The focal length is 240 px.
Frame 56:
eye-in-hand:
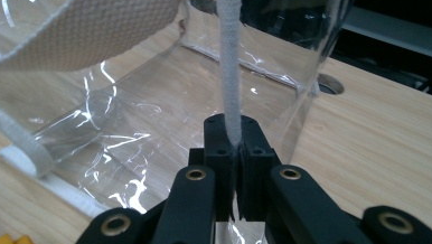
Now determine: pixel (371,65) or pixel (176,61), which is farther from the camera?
pixel (371,65)
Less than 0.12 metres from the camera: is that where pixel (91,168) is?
no
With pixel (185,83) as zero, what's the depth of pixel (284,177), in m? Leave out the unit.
-0.213
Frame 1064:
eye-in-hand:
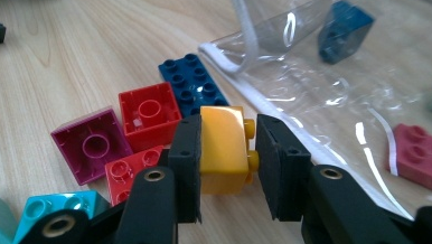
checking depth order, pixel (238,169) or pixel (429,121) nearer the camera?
pixel (238,169)
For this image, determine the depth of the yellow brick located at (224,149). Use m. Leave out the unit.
0.095
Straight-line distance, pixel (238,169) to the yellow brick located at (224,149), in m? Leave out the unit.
0.009
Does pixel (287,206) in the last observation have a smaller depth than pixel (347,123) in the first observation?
yes
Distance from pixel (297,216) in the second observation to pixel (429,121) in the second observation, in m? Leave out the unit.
0.149
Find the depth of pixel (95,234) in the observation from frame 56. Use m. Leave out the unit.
0.050
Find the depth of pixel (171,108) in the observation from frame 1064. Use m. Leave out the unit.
0.144
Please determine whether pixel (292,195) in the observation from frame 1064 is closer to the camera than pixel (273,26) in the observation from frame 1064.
yes
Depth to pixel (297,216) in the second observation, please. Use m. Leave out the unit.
0.079
